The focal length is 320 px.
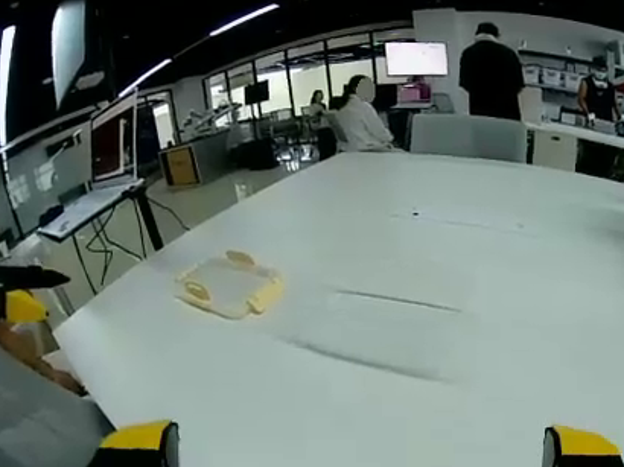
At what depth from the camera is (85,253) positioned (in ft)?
9.79

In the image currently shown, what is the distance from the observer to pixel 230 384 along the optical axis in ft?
0.99

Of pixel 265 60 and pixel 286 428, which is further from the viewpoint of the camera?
pixel 265 60

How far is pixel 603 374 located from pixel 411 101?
3.18 m

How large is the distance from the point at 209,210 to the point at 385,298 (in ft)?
10.79

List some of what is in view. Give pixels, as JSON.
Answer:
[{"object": "clear flat lid", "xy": [367, 329]}]

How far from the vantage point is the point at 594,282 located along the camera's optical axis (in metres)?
0.32

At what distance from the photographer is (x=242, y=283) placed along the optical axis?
1.569 ft

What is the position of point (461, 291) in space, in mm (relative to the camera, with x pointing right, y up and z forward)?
(190, -72, 371)

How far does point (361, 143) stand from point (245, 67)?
4210 millimetres

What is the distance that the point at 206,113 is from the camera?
515.2cm

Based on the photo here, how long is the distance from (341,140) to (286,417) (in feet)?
8.34

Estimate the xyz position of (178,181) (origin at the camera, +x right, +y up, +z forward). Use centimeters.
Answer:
(-225.4, 90.7, 504.1)

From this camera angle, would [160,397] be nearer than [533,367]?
No

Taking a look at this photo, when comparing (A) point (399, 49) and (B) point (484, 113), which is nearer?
(B) point (484, 113)

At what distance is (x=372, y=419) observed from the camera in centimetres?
23.6

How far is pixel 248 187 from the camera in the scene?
13.184 feet

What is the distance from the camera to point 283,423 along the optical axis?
9.76 inches
